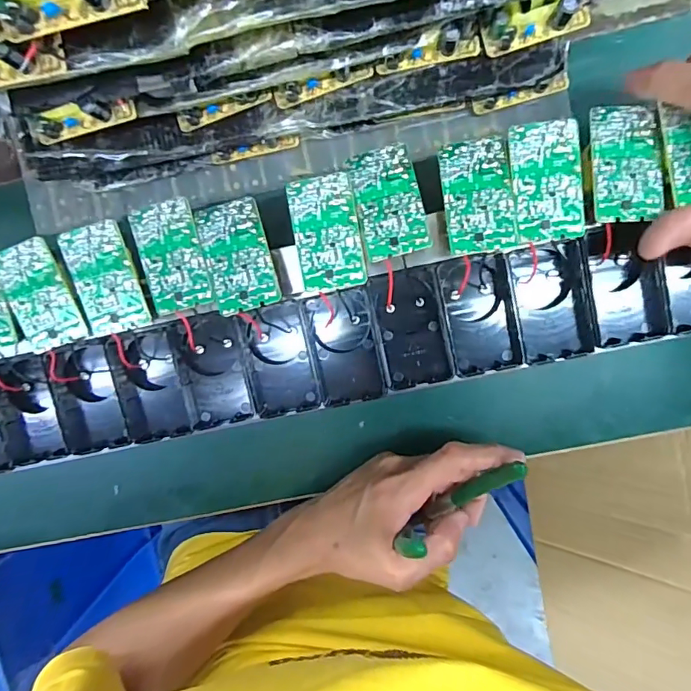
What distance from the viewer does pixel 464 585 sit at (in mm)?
1161

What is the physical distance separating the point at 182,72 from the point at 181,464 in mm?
283

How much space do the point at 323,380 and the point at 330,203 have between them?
11.1 cm

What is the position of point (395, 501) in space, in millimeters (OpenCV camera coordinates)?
(33, 102, 317)

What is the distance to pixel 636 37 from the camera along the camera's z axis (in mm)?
331

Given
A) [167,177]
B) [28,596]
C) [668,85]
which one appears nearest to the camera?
[668,85]

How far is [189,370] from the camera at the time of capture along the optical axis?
31.8cm

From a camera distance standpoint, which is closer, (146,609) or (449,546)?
(449,546)

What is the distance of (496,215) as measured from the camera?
10.59 inches

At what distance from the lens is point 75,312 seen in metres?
0.296

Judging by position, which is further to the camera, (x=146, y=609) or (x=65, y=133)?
(x=146, y=609)

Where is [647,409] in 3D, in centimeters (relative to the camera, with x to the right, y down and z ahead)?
(23.0, 4.9, 36.9)

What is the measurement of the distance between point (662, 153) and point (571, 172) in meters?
0.048

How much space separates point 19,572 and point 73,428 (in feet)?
1.052

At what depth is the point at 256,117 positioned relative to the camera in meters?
0.315

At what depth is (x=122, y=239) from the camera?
28.6cm

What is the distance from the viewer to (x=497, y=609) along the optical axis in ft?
3.753

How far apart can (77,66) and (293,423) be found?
0.268 metres

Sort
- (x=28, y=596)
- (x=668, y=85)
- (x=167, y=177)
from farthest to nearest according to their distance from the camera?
(x=28, y=596) → (x=167, y=177) → (x=668, y=85)

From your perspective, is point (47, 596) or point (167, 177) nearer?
point (167, 177)

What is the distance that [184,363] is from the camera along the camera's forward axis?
31.6cm

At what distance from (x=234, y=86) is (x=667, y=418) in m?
0.383

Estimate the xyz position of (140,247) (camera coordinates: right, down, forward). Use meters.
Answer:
(-0.122, -0.058, 0.287)
